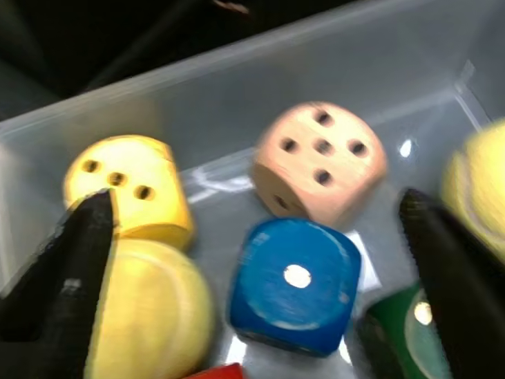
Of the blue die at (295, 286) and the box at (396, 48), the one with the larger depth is the box.
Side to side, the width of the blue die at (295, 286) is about 0.051 metres.
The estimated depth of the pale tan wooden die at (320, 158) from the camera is 0.215 metres.
